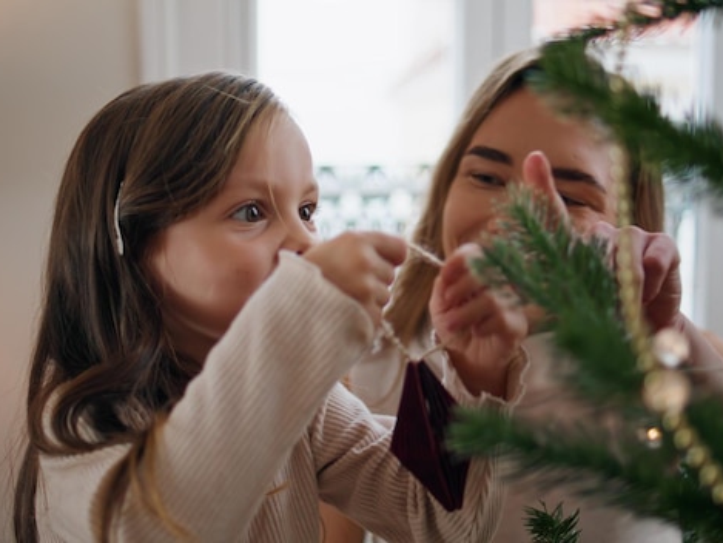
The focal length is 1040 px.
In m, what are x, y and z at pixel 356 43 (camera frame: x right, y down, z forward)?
(-0.01, -0.48, 2.21)

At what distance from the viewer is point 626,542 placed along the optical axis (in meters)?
1.10

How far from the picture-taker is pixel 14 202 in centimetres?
192

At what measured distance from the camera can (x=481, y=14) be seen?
2204 mm

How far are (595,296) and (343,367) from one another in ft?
0.86

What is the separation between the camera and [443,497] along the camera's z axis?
786mm

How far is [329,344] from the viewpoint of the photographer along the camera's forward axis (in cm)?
69

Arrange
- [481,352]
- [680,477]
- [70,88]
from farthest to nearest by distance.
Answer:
[70,88] > [481,352] > [680,477]

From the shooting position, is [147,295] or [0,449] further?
[0,449]

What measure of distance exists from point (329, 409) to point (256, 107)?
0.99 ft

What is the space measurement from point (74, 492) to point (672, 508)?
50 centimetres

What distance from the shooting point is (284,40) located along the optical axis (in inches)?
85.2

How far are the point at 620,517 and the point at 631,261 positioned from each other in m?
0.66

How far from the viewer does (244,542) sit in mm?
945

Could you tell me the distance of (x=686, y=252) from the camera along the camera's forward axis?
2.37 meters

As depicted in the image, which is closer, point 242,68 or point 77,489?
point 77,489

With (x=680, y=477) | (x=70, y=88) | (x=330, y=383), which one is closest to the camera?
(x=680, y=477)

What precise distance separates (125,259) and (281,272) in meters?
0.29

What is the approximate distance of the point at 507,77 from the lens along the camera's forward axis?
124 centimetres

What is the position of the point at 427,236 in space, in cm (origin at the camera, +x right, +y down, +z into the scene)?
(9, -5, 142)

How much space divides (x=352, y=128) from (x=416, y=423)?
153cm

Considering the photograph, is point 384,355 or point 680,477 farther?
point 384,355

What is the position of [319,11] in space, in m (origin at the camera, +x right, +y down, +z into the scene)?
(-0.09, -0.54, 2.18)
